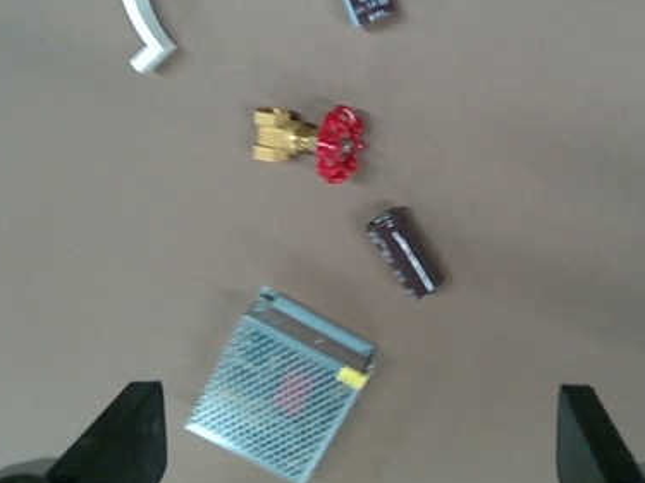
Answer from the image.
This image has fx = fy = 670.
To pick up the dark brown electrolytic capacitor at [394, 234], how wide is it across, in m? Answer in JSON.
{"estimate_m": 0.03}
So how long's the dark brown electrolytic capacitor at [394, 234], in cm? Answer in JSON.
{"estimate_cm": 7}
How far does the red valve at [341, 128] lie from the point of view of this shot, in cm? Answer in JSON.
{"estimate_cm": 43}
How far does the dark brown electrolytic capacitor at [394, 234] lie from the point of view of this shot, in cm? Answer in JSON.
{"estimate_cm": 46}
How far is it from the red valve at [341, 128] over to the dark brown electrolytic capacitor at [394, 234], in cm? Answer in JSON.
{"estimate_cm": 9}
